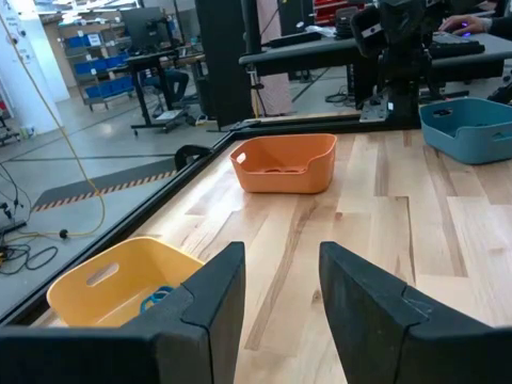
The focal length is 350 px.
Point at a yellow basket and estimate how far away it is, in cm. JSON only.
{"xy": [97, 294], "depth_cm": 33.0}
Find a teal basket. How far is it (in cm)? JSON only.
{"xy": [473, 138], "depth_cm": 47.0}
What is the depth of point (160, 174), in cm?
327.4
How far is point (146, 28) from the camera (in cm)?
424.4
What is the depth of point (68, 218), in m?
2.756
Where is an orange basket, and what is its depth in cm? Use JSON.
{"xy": [289, 153], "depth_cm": 57.8}
